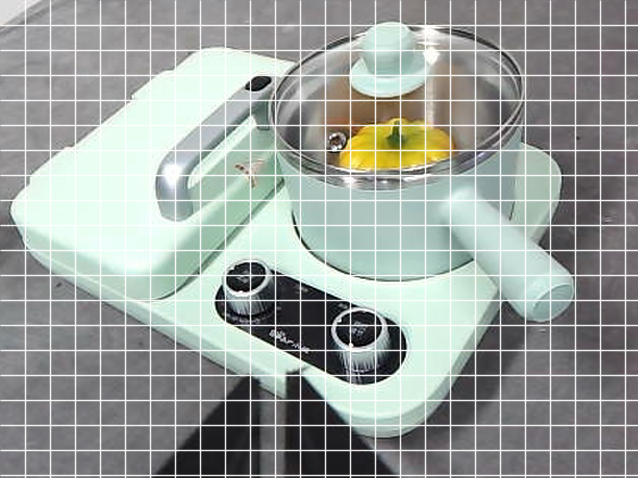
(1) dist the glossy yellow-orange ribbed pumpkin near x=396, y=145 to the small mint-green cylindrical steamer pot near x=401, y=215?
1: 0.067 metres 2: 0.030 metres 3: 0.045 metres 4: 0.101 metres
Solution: 1: 0.067 metres
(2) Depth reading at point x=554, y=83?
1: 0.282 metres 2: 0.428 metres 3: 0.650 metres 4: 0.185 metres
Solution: 3: 0.650 metres
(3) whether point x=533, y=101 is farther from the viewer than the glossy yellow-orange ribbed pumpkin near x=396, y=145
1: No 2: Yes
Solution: 2: Yes
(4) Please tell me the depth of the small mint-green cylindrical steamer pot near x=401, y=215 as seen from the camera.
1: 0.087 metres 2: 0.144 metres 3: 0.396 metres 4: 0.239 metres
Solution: 3: 0.396 metres
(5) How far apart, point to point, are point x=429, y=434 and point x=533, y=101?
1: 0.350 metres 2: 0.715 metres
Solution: 1: 0.350 metres
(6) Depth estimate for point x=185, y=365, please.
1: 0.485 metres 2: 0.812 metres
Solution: 1: 0.485 metres
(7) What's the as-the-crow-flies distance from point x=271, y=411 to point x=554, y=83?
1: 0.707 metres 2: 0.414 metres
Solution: 2: 0.414 metres
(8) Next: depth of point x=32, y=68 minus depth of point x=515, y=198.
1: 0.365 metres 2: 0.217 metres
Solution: 1: 0.365 metres
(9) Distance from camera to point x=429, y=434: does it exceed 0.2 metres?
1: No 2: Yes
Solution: 2: Yes
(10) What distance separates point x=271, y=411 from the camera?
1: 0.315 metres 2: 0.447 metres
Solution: 2: 0.447 metres
